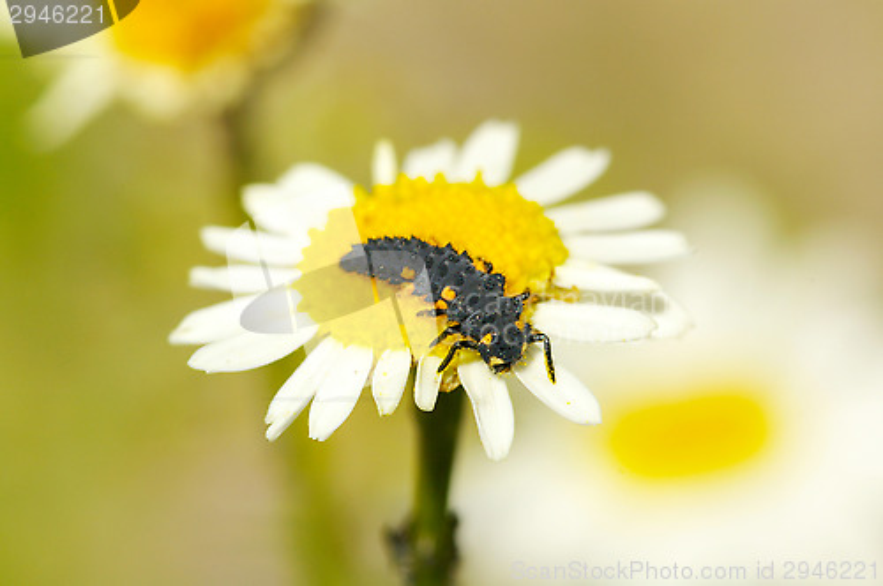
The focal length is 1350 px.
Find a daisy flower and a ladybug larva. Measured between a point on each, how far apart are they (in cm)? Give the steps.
Daisy flower: at (433, 283), depth: about 5.0 cm
Ladybug larva: at (456, 297), depth: about 4.9 cm
Difference across the image: about 0.1 cm
Depth difference = 5.0 - 4.9 = 0.1 cm
Total distance = sqrt(difference across the image^2 + depth difference^2) = sqrt(0.1^2 + 0.1^2) = 0.1 cm
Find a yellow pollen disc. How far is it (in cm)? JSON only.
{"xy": [435, 225], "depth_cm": 5.2}
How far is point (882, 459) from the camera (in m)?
0.063
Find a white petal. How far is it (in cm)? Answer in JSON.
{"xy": [248, 352], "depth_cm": 5.1}
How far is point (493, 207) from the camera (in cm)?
5.4
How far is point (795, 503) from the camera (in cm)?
6.3
